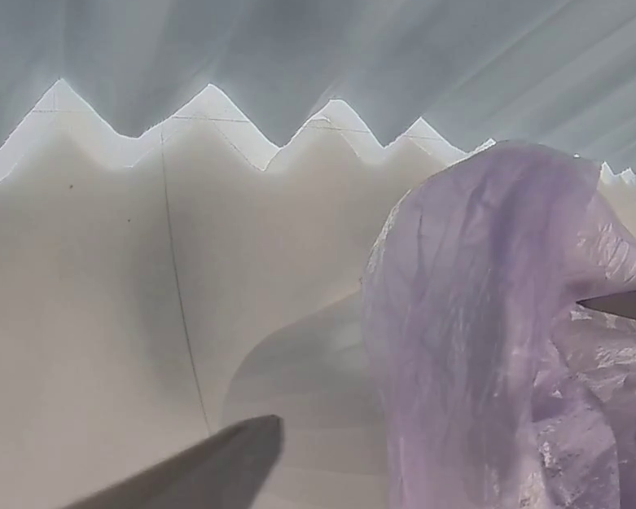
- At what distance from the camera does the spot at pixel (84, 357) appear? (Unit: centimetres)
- About 49.2 centimetres.
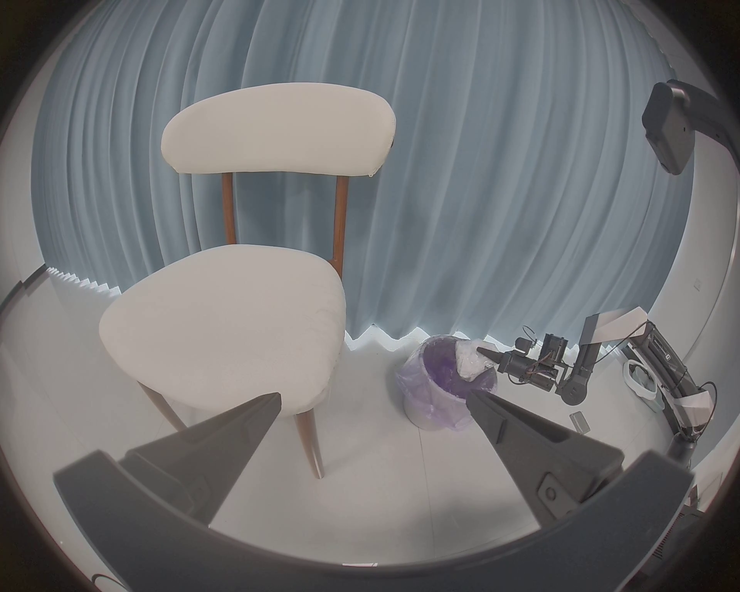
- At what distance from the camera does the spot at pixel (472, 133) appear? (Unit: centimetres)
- About 45.2 centimetres.
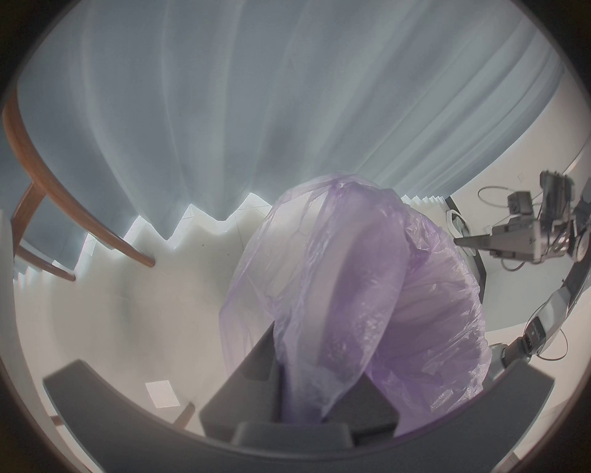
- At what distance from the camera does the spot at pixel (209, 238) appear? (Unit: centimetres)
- About 47.7 centimetres.
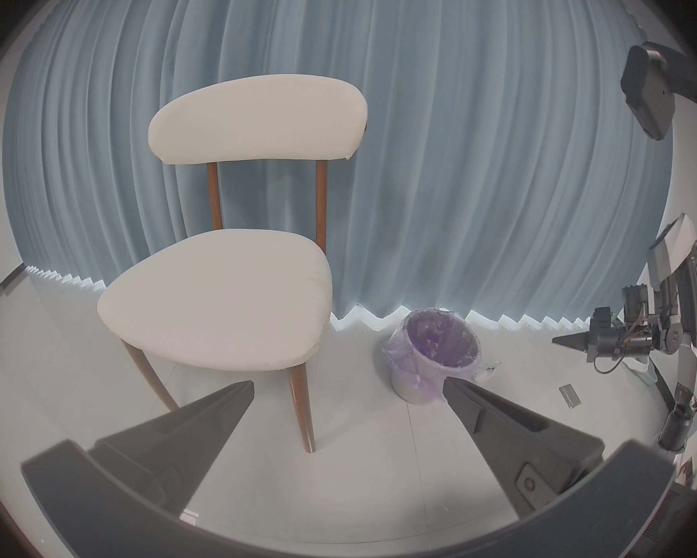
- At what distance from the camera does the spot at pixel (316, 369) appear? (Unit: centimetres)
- About 73.0 centimetres.
